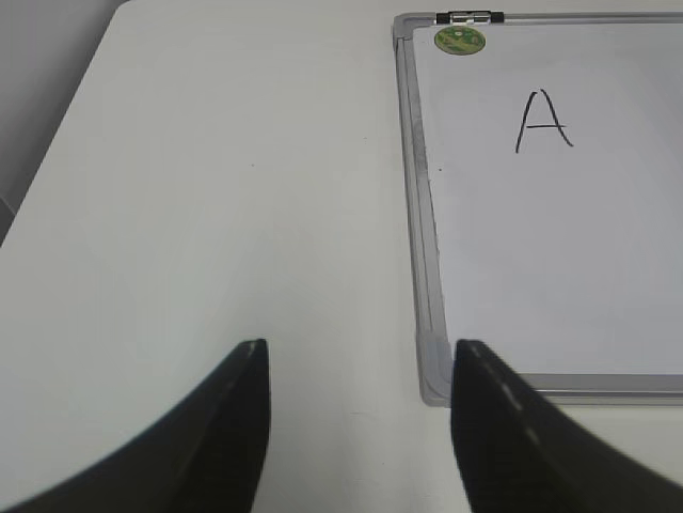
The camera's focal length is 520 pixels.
1. camera-to-point (29, 115) minus camera-to-point (360, 195) (m)? Round it.
Around 0.07 metres.
2. how far away is point (649, 325) from the camera in this shot
Answer in m. Round it.
Around 0.37 metres.
3. From point (360, 195), how far is point (649, 325) (m)? Round it.
Around 0.24 metres.
4. What's the 3D distance point (29, 115) to point (567, 484) (m)? Round it.
Around 0.59 metres.
5. What is the distance between point (89, 61) and point (126, 416), measured point to point (m)? Round it.
Around 0.44 metres.
6. How far does point (93, 312) lie from the point of view of this shot (m)? Round it.
Around 0.39 metres.
7. Does point (126, 416) appear deeper in the image than point (567, 484)?
Yes.
8. I want to know how far point (89, 61) is from the camera. Answer in m. Round it.
Around 0.61 metres.
